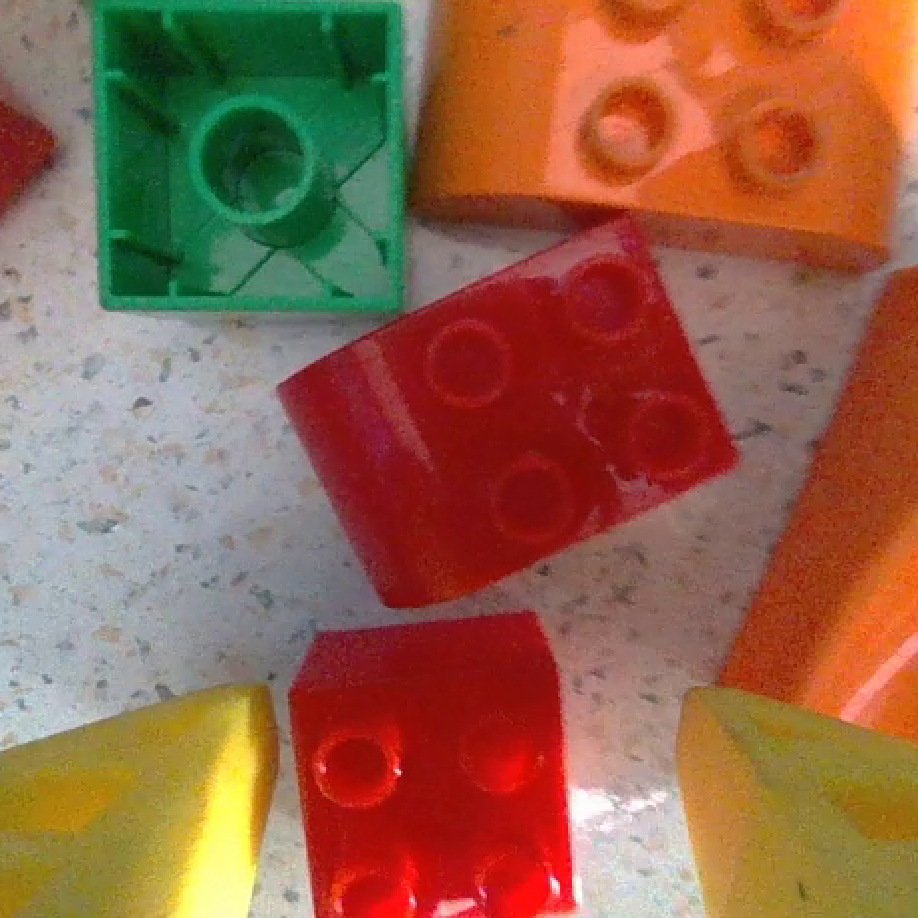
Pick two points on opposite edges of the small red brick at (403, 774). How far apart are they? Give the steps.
True size ≈ 3.0 cm
Opposite edges: (298, 783), (565, 762)
Apparent size = √((565 − 298)² + (783 − 762)²) = 268 px
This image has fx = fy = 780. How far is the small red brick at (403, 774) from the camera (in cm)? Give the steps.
Depth = focal length × true size ÷ apparent size = 780 × 3.0 ÷ 268 = 8.7 cm
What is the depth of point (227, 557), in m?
0.106
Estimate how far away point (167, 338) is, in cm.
10.3
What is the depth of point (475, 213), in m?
0.097
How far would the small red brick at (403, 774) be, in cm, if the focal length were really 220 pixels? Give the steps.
Depth = focal length × true size ÷ apparent size = 220 × 3.0 ÷ 268 = 2.5 cm
